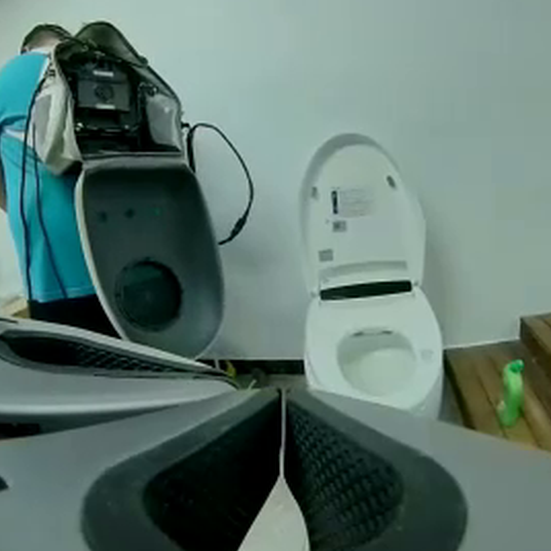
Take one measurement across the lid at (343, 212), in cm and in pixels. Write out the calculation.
True span ≈ 39.2 cm
Opposite edges: (302, 216), (418, 206)
Span in the image = √((418 − 302)² + (216 − 206)²) = 116 px
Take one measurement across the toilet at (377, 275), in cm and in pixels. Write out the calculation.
True span ≈ 37.6 cm
Opposite edges: (306, 277), (419, 274)
Span in the image = √((419 − 306)² + (277 − 274)²) = 113 px
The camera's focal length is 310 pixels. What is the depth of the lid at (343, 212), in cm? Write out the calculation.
Distance from the camera = focal length × true span ÷ span in the image = 310 × 39.2 ÷ 116 = 104.8 cm
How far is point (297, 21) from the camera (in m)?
0.947
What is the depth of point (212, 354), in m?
1.394
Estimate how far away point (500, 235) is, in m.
1.015
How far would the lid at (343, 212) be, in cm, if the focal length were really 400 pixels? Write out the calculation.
Distance from the camera = focal length × true span ÷ span in the image = 400 × 39.2 ÷ 116 = 135.2 cm
